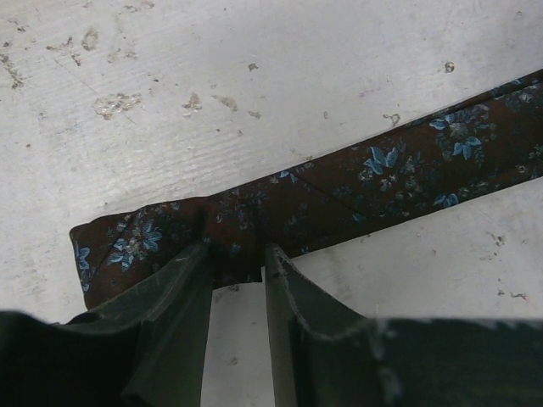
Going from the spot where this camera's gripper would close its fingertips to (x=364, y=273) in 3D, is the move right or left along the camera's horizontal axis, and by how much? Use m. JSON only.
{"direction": "right", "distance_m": 0.058}

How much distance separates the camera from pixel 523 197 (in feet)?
0.61

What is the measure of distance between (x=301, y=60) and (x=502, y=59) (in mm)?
98

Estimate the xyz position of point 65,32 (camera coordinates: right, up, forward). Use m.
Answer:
(-0.095, 0.079, 0.164)

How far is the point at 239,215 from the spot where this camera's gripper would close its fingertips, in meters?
0.01

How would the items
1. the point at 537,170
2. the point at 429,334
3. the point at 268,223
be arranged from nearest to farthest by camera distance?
the point at 429,334
the point at 268,223
the point at 537,170

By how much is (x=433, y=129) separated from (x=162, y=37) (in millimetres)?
130

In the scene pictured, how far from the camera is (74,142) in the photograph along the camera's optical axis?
16.4 cm

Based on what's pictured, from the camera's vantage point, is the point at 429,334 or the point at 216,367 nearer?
the point at 429,334

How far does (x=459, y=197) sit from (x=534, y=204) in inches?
1.62

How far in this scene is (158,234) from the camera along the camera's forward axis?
0.14m

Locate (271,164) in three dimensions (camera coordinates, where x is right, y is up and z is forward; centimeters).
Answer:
(0.0, 1.8, 17.3)

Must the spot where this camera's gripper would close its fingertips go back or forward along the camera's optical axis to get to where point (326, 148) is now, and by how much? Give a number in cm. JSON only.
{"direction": "forward", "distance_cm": 2.7}

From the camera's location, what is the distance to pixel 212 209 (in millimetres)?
145

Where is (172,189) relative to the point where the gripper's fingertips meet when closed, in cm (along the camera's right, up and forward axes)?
(-3.1, 2.5, 2.0)

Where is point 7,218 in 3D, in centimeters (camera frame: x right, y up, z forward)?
(-12.2, -0.7, 16.1)

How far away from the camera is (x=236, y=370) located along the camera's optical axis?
0.559 ft

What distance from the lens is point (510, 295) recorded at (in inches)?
7.23

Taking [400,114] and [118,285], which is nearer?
[118,285]

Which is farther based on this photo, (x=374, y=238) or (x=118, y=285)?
(x=374, y=238)

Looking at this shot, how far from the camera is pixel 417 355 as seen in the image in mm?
32

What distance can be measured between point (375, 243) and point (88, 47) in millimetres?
163

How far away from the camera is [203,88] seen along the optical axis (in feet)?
0.56

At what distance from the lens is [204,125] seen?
0.558 feet

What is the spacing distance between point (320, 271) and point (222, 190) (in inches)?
2.35

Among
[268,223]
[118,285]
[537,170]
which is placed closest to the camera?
[118,285]

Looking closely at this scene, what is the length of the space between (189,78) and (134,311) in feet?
0.41
